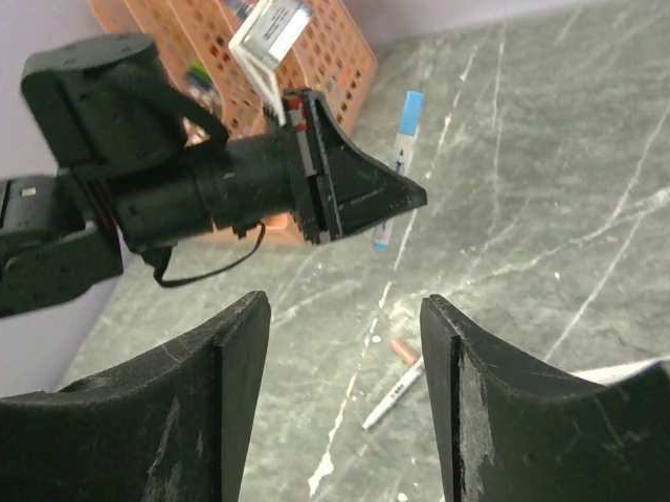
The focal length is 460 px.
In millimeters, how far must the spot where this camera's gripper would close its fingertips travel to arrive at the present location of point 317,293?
374

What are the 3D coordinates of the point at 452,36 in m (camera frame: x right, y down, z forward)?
(0.167, -0.304, 0.629)

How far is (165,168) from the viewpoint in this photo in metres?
0.28

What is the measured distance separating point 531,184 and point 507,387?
1.377ft

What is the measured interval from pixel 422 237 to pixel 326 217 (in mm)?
203

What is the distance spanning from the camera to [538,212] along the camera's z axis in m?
0.42

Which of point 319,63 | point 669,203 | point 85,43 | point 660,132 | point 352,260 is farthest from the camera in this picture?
point 319,63

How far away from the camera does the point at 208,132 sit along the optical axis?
273 millimetres

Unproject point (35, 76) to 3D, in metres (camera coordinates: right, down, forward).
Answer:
(-0.142, -0.083, 0.221)

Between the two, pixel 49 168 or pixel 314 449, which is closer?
pixel 314 449

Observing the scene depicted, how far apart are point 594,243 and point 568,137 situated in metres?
0.13

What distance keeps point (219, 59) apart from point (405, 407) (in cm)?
54.5

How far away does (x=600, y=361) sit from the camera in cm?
33.2

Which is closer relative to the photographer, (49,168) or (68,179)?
(68,179)

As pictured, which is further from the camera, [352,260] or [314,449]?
[352,260]

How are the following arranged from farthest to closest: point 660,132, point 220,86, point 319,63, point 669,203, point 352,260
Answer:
point 220,86, point 319,63, point 352,260, point 660,132, point 669,203

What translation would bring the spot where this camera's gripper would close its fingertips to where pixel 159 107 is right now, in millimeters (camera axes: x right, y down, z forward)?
(-97, -95, 98)

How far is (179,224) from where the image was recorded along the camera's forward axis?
286 millimetres

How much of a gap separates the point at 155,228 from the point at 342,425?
253 millimetres

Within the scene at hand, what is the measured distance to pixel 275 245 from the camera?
60.3 cm

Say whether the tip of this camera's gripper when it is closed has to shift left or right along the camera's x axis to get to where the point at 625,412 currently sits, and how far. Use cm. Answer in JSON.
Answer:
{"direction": "right", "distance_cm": 2.2}

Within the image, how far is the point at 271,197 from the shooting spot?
29.3cm

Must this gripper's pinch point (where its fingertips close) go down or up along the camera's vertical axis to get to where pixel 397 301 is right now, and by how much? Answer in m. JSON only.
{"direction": "down", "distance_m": 0.033}

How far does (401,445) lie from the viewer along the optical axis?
15.11 inches

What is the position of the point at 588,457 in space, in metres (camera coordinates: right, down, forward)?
(0.026, 0.021, 0.045)

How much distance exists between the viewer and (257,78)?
0.26 metres

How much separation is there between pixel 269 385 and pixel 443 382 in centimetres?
41.1
